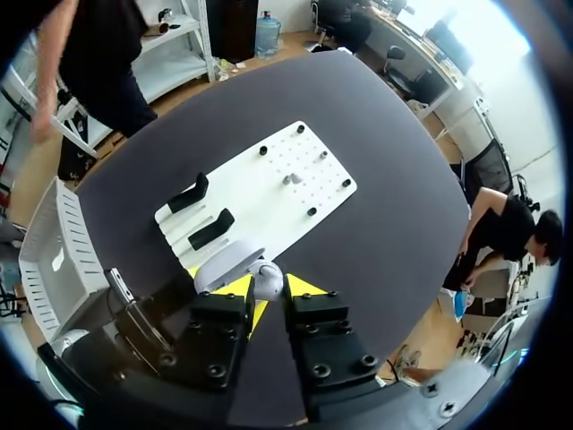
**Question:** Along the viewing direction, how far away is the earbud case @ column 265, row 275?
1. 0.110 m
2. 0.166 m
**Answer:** 1.

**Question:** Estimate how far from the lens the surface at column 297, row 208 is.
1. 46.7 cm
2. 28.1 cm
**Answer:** 2.

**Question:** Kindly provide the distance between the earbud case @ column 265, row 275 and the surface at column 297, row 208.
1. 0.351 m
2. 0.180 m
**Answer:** 2.

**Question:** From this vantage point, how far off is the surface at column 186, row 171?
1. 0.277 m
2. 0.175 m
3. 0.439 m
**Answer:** 1.

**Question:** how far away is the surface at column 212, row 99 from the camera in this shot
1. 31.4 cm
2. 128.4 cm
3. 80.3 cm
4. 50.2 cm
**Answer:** 1.

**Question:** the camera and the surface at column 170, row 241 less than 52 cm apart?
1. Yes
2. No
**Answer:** 1.

